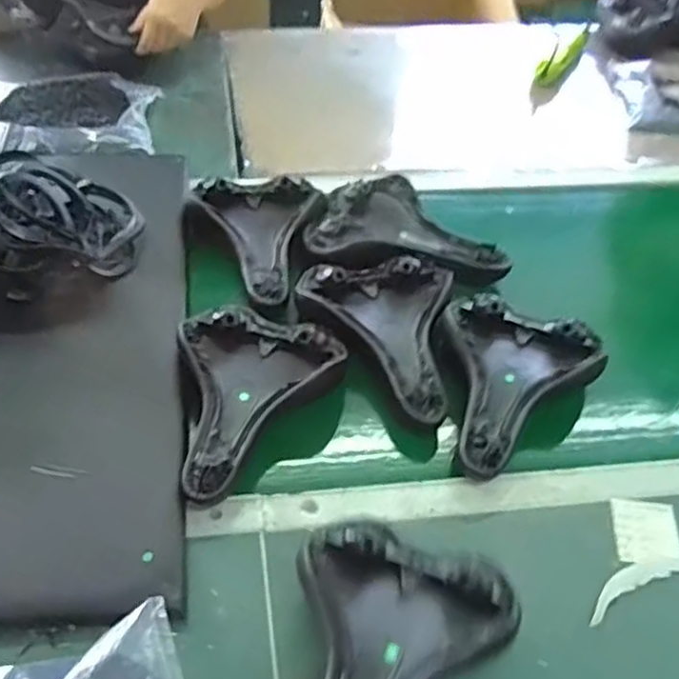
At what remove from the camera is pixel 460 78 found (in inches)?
55.08

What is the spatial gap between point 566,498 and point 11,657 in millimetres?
510

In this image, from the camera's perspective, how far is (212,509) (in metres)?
0.63

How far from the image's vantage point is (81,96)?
114.1cm

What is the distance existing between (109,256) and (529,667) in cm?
63.6

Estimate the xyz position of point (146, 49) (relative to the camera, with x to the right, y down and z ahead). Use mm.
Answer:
(-313, -454, 1217)

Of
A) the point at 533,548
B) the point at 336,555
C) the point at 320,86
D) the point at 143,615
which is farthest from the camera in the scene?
the point at 320,86

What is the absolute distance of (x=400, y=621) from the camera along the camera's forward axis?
52.4cm

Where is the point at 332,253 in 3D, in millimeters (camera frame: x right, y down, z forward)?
(-9, -97, 877)

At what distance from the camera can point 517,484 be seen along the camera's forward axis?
0.68 metres

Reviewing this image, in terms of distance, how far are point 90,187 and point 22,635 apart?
0.57m

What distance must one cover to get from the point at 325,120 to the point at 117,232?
67.1 centimetres

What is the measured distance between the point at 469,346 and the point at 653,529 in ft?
0.83

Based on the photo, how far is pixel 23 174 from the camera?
854 mm

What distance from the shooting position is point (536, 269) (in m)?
1.78

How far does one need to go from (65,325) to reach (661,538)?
2.155ft

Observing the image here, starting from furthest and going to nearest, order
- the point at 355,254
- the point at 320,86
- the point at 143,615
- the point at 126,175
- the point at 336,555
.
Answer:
1. the point at 320,86
2. the point at 126,175
3. the point at 355,254
4. the point at 336,555
5. the point at 143,615

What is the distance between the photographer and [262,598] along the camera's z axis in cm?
56.9

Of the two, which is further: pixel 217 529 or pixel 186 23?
pixel 186 23

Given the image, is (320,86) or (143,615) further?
(320,86)

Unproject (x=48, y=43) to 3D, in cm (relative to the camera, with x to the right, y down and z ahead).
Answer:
(-50.2, -49.5, 129.7)

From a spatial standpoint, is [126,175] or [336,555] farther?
[126,175]

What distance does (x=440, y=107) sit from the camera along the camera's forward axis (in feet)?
4.59
